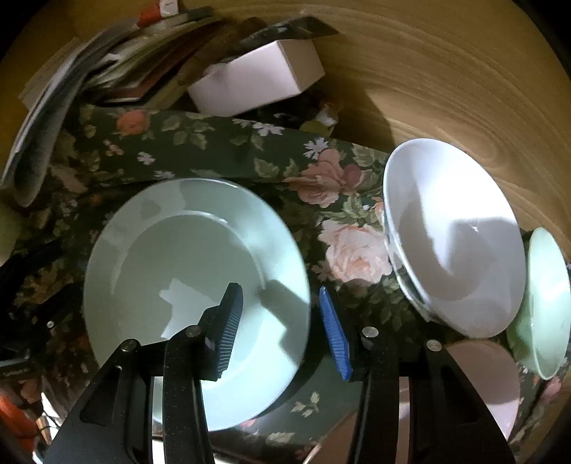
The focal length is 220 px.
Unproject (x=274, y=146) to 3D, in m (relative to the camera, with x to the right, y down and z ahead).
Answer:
(-0.003, -0.050, 0.116)

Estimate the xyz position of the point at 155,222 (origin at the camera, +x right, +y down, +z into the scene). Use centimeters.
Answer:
(-10.0, -1.2, 15.8)

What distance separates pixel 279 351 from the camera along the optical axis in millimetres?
111

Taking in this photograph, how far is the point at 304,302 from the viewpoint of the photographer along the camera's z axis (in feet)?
0.373

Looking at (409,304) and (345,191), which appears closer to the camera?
(409,304)

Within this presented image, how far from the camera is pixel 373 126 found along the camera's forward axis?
0.163 m

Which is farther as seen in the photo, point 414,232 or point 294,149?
point 414,232

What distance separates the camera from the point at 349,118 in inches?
6.55

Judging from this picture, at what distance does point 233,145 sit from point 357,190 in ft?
0.311

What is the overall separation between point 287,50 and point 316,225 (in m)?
0.113

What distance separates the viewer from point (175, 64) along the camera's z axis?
94 mm

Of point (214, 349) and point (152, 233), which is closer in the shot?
point (214, 349)

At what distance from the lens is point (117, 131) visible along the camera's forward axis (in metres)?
0.091

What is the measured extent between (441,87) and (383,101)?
5.2 centimetres

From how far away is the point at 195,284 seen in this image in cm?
14.1

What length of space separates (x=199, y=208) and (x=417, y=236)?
0.169m

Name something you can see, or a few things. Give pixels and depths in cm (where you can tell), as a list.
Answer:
- green bowl [546,303]
- floral cloth [221,150]: 11.1 cm
- white bowl [453,242]: 14.1 cm
- green plate [185,285]: 14.1 cm
- pink plate [481,385]

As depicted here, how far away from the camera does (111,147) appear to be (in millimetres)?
100
